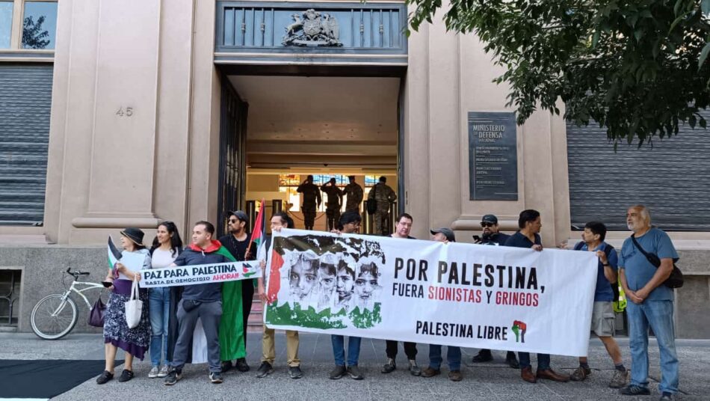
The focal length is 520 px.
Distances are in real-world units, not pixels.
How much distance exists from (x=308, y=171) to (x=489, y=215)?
16.0 m

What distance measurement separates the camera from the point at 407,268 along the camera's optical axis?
5.84m

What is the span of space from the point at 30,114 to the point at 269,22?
15.6 ft

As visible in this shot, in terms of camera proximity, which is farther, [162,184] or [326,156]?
[326,156]

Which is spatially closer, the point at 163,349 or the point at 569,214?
the point at 163,349

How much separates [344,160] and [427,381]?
15.7m

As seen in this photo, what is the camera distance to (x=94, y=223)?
8.84 m

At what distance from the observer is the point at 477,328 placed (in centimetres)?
569

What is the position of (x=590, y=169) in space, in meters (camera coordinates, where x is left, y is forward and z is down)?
(-4.42, 9.69, -0.58)

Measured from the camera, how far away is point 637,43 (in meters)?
4.46

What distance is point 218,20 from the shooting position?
991 cm

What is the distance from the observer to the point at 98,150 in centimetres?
905

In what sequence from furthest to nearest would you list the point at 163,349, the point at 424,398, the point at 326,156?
the point at 326,156 → the point at 163,349 → the point at 424,398

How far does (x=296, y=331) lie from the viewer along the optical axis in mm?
5883

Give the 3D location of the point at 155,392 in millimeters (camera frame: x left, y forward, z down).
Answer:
(2037, 5285, 1961)

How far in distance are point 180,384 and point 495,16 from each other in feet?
17.4

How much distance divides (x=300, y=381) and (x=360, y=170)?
16.8 m

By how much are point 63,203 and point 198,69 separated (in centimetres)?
339

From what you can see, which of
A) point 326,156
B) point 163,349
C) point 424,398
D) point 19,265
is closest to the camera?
point 424,398

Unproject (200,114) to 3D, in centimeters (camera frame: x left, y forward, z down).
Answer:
(287, 961, -159)

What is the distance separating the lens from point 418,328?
5.71 meters

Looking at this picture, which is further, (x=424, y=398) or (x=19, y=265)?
(x=19, y=265)

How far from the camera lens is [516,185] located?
921 centimetres
